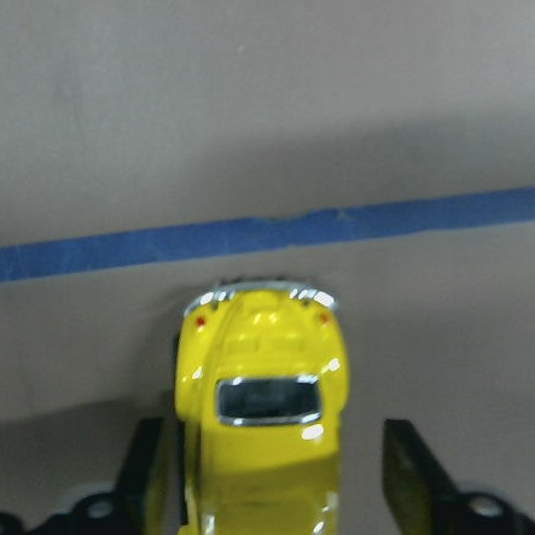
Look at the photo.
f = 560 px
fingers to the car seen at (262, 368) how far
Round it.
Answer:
Roughly 3 centimetres.
